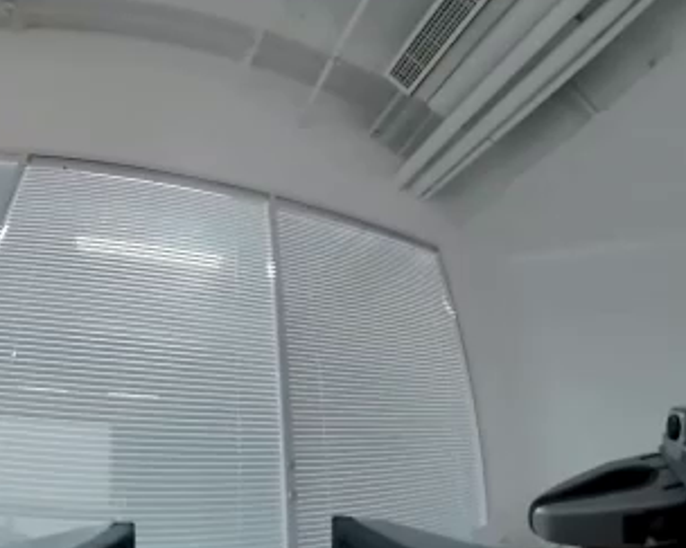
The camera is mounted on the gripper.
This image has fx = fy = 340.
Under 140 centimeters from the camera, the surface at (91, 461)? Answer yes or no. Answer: yes
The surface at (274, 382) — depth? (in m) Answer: 1.07 meters
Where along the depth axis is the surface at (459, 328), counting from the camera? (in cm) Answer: 179 centimeters
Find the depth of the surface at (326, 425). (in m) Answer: 1.10 meters
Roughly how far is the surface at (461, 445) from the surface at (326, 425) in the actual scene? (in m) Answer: 0.72 meters
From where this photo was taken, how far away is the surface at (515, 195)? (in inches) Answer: 78 inches
